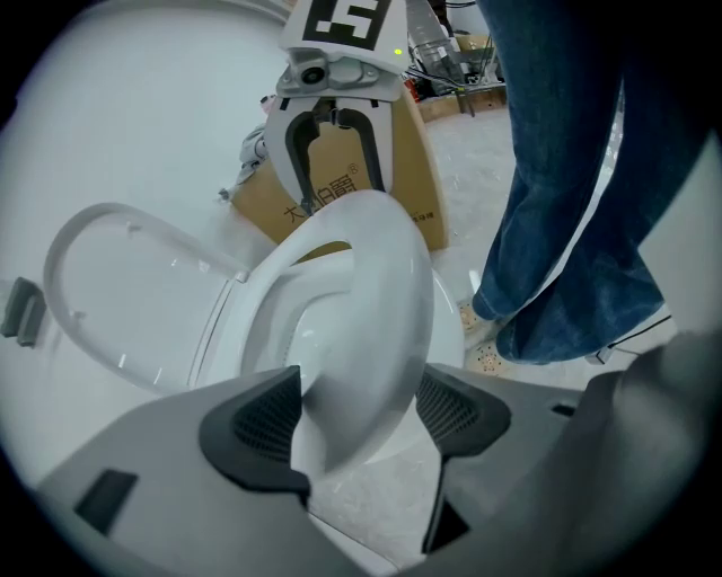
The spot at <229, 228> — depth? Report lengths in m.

0.640 meters.

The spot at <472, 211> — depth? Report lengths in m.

0.708 meters.

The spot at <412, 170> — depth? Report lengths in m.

0.457 meters.

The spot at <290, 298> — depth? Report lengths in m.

0.384 meters.

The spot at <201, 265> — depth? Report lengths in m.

0.369 meters.

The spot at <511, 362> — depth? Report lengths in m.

0.356 meters.

